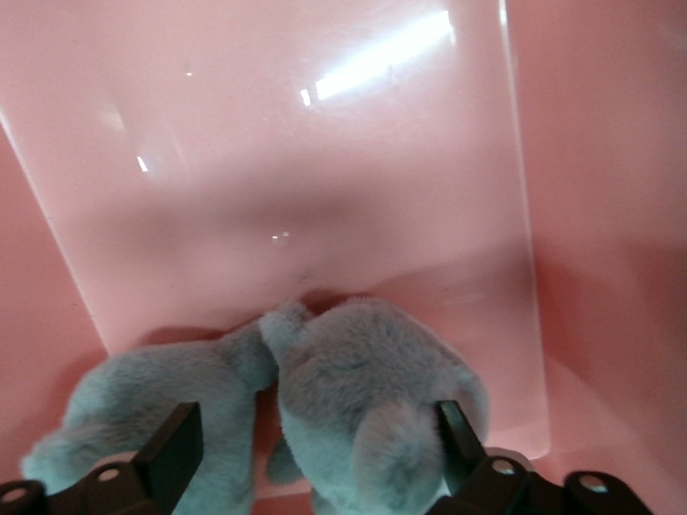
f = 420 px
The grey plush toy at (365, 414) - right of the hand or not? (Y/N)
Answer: Y
